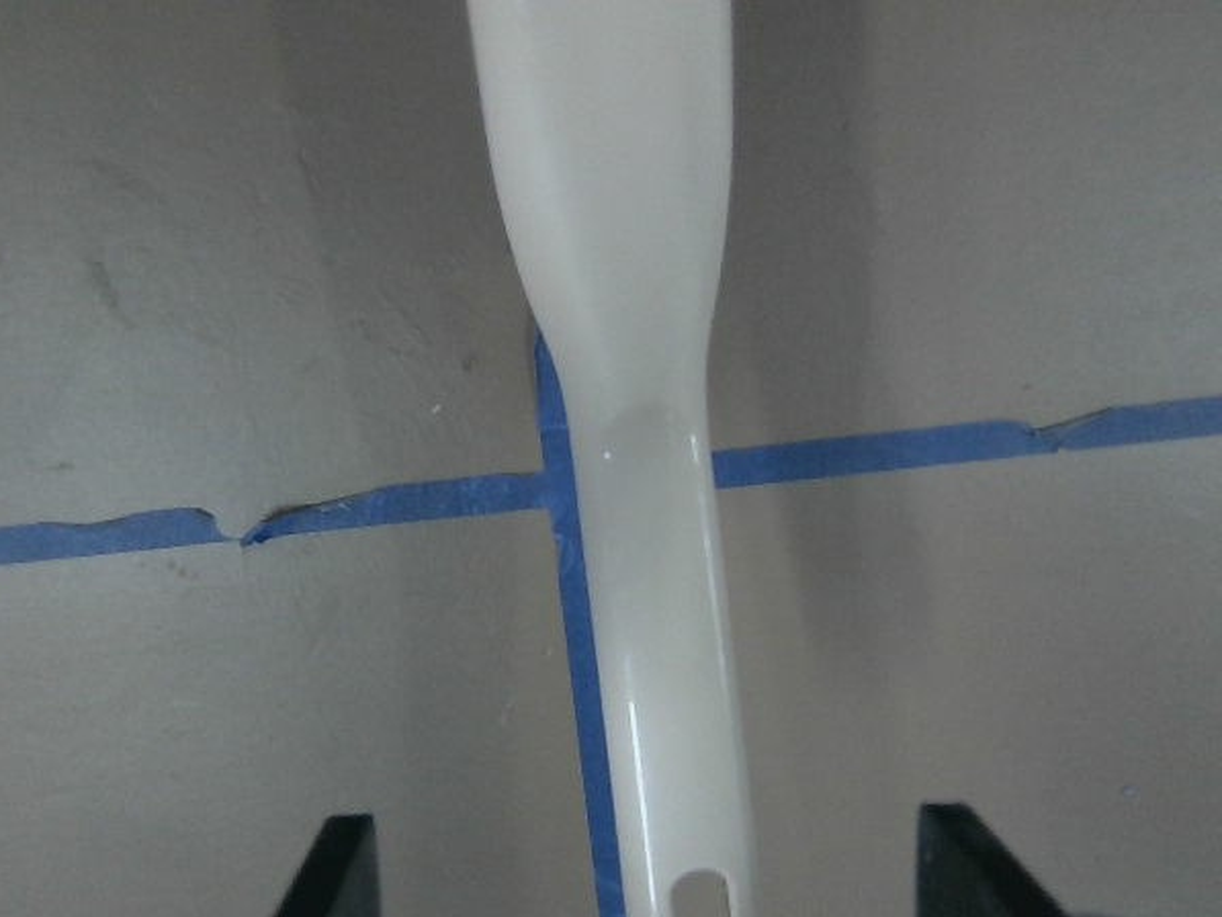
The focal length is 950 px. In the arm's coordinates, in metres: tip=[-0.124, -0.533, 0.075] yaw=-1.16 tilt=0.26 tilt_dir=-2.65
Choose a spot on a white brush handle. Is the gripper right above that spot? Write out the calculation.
White brush handle: pixel (604, 93)
Spot straight below the gripper: (641, 830)
Gap right in the image: about -0.004 m
Gap up in the image: about 0.117 m
Image right, in the arm's axes = (cos(yaw), sin(yaw)) = (cos(-1.16), sin(-1.16)) = (0.399, -0.917)
Image up, in the arm's axes = (-sin(yaw), cos(yaw)) = (0.917, 0.399)
Move = gap right * image right + gap up * image up = -0.004 * (0.399, -0.917) + 0.117 * (0.917, 0.399) = (0.106, 0.050) m
Goal = tip + move = (-0.124, -0.533) + (0.106, 0.050) = (-0.018, -0.483) m
Length of the move = sqrt(0.106^2 + 0.050^2) = 0.117 m
Lined up (within 0.02 m)? 0.117 >= 0.02, so no
